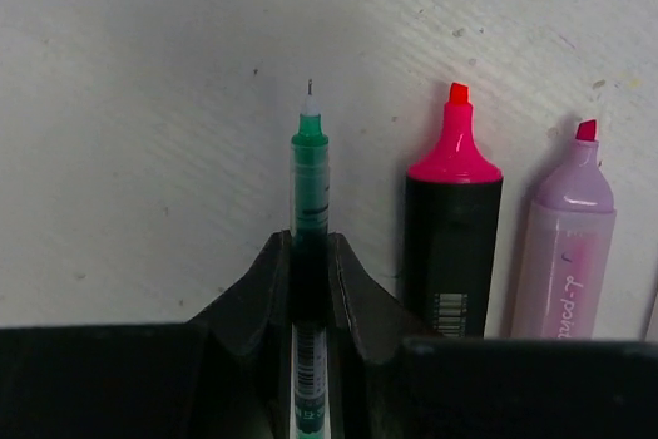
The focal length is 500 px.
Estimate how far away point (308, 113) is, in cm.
13.5
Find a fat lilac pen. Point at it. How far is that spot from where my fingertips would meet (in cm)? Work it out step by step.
Where the fingertips would meet: at (308, 224), depth ≈ 14.9 cm
Fat lilac pen: at (572, 216), depth ≈ 13.9 cm
Forward = object depth − fingertip depth = 13.9 − 14.9 = -1.0 cm
Right of the fingertips ≈ 7.5 cm
Down from the fingertips ≈ -0.3 cm
Straight-line distance = √(forward² + right² + down²) = √((-1.0)² + 7.5² + (-0.3)²) = 7.6 cm
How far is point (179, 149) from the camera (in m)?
0.155
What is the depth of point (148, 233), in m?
0.162
